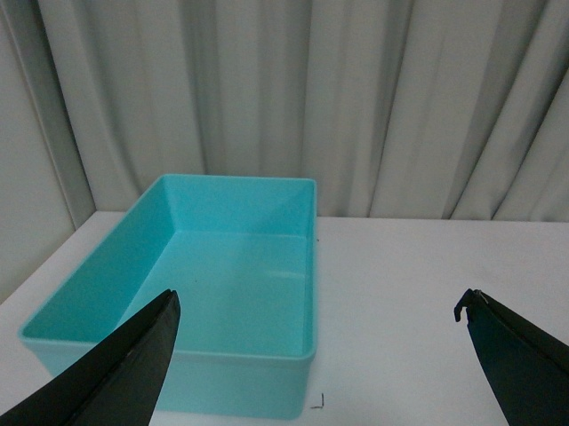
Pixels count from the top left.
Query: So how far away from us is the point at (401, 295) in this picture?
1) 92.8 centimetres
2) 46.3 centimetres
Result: 2
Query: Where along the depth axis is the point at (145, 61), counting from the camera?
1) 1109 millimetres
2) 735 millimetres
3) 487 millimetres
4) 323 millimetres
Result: 3
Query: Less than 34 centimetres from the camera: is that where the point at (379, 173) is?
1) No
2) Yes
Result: 1
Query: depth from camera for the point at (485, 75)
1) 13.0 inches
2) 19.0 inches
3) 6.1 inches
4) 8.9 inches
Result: 2
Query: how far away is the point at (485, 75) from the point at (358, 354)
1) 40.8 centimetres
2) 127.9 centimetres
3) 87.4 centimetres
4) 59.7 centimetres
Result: 1
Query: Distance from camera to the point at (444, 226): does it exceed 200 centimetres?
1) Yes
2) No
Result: 2
